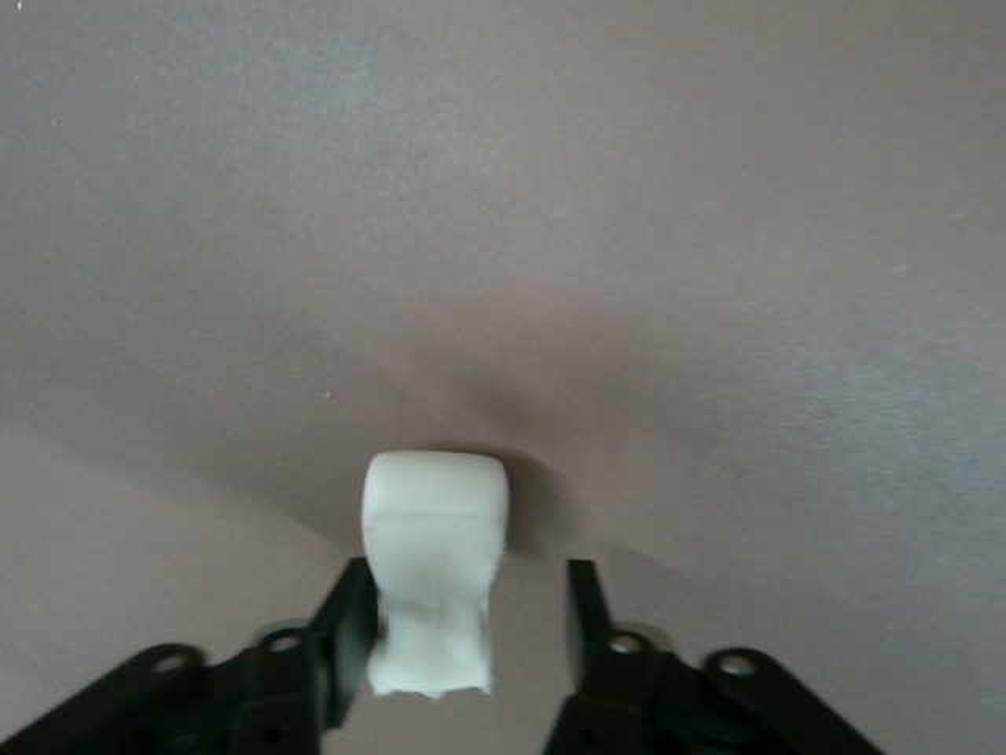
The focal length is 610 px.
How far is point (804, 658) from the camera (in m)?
0.172
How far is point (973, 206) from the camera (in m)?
0.143
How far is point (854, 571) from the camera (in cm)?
16.5
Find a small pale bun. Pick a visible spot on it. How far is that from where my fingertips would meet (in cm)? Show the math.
Where the fingertips would meet: at (469, 614), depth ≈ 16.4 cm
Small pale bun: at (433, 537), depth ≈ 14.6 cm
Ahead = object depth - fingertip depth = 14.6 - 16.4 = -1.8 cm
Right of the fingertips ≈ -0.8 cm
Down from the fingertips ≈ -2.6 cm
Distance = sqrt(ahead^2 + right^2 + down^2) = sqrt((-1.8)^2 + (-0.8)^2 + (-2.6)^2) = 3.3 cm
